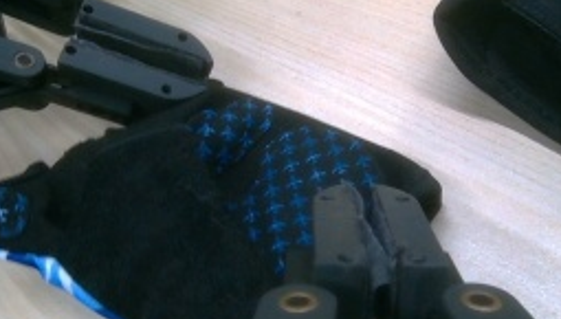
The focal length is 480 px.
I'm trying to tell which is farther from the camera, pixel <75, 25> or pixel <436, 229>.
pixel <75, 25>
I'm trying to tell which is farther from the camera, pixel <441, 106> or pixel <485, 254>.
pixel <441, 106>
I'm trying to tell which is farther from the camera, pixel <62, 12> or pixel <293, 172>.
pixel <62, 12>
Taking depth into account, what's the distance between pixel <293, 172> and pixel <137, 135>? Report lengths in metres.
0.044 m
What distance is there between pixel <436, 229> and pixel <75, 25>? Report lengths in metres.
0.123 m
